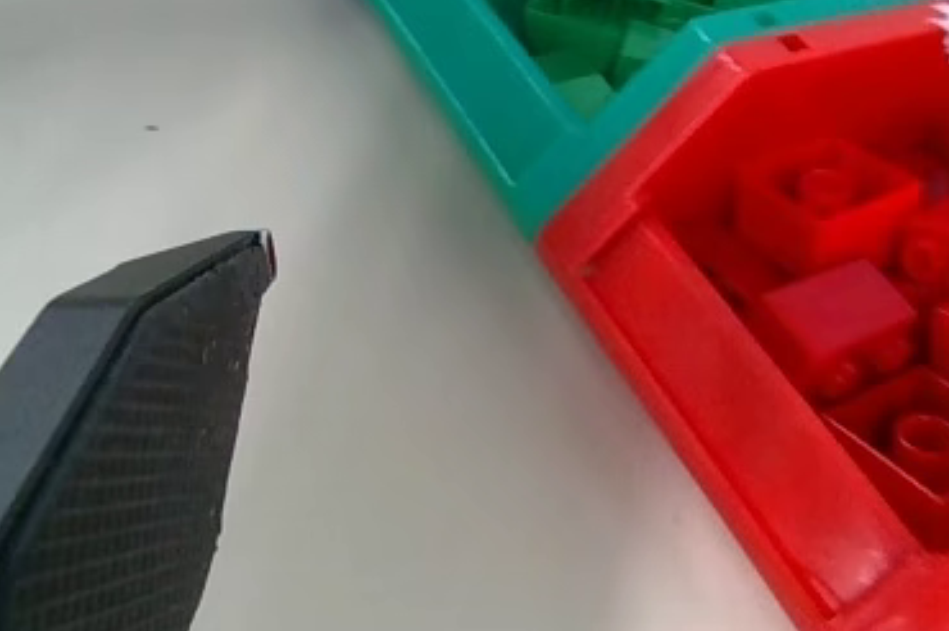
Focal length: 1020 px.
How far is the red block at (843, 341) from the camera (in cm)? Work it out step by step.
Physical size: about 2.5 cm
Opposite edges: (814, 275), (862, 382)
Size in the image = sqrt((862 - 814)^2 + (382 - 275)^2) = 117 px
Depth = focal length * physical size / size in the image = 1020 * 2.5 / 117 = 21.8 cm
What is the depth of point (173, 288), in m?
0.080
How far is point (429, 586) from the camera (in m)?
0.203
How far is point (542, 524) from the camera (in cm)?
21.6
